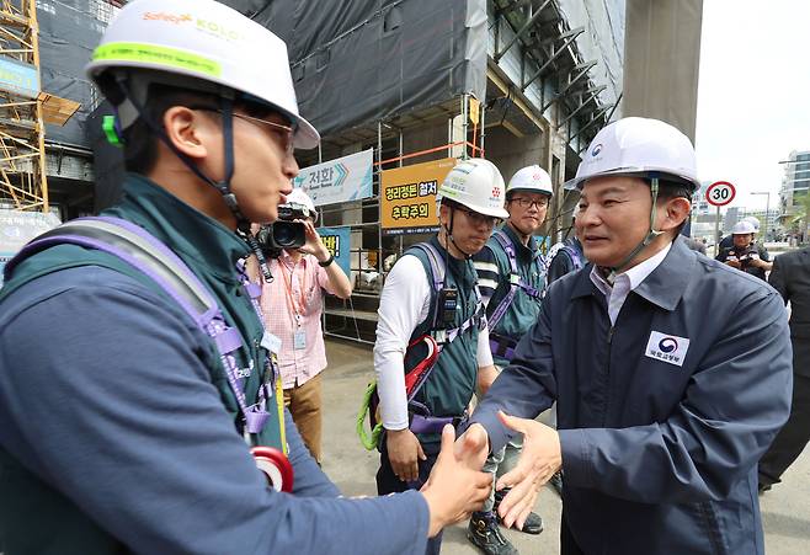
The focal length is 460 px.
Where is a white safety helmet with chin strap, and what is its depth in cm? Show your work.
Pixel: (639, 161)
Edges: (608, 279), (671, 126)
Apparent span = sqrt((671 - 608)^2 + (279 - 126)^2) = 165 px
Real span: about 31.7 cm
Distance = focal length * real span / apparent span = 460 * 31.7 / 165 = 88.4 cm
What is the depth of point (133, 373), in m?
0.510
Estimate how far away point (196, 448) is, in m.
0.528
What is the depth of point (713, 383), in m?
0.777
